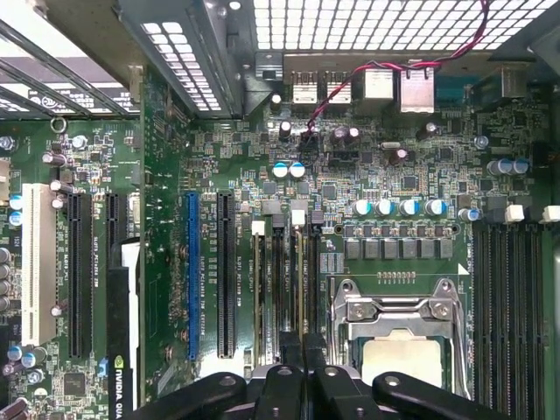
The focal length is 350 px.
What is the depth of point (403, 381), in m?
0.095
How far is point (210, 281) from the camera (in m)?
0.196
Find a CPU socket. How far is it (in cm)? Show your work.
Pixel: (399, 350)
Edges: (329, 338), (465, 338)
Size in pixels = 465 − 329 = 136 px
True size ≈ 7.5 cm
Distance from the camera = focal length × true size / size in pixels = 350 × 7.5 / 136 = 19.3 cm
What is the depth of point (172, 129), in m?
0.156
